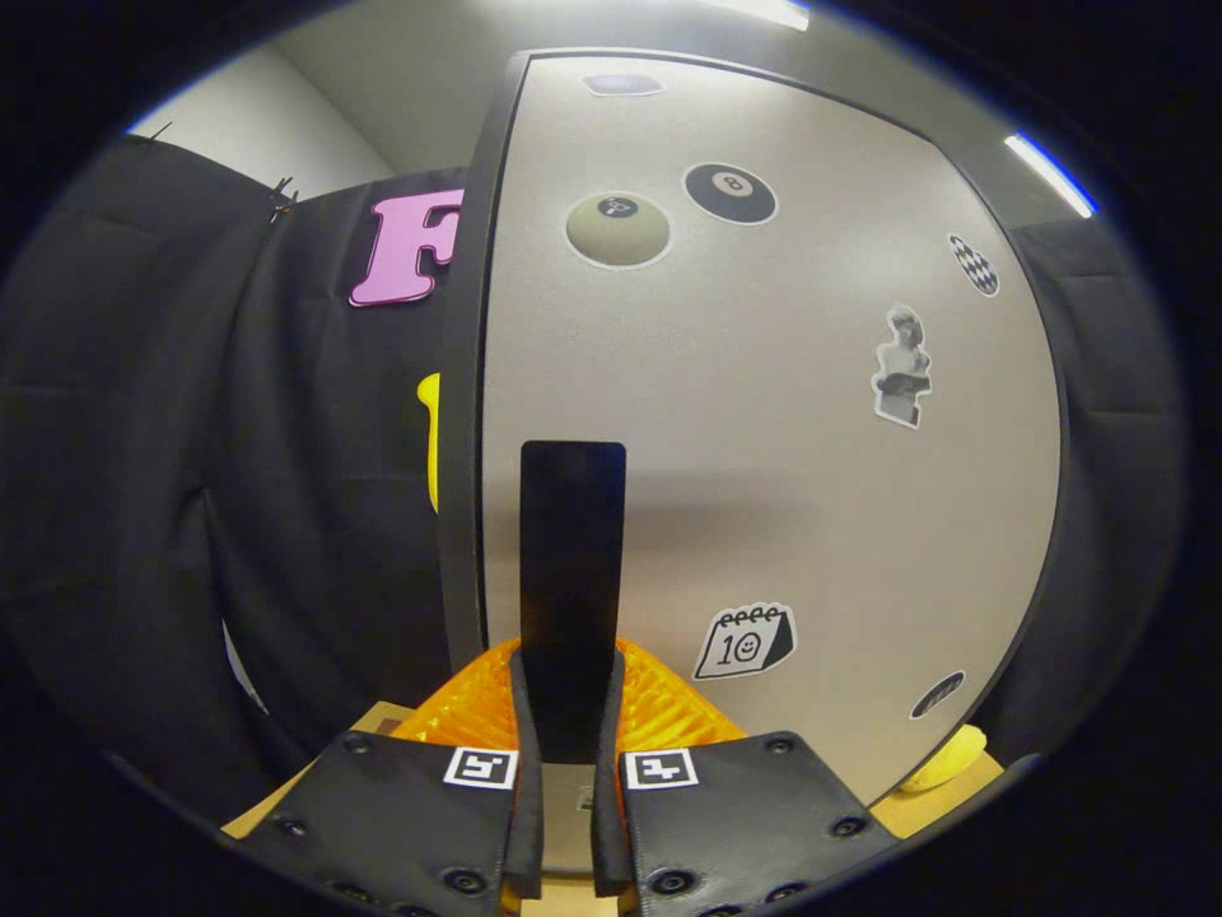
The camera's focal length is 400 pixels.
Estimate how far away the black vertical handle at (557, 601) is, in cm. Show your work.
Physical size ≈ 2.9 cm
Opposite edges: (521, 601), (617, 603)
Size in the image = √((617 − 521)² + (603 − 601)²) = 96 px
Distance from the camera = focal length × physical size / size in the image = 400 × 2.9 / 96 = 12.1 cm
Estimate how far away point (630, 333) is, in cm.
14.3
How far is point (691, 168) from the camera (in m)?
0.14
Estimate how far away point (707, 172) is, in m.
0.14
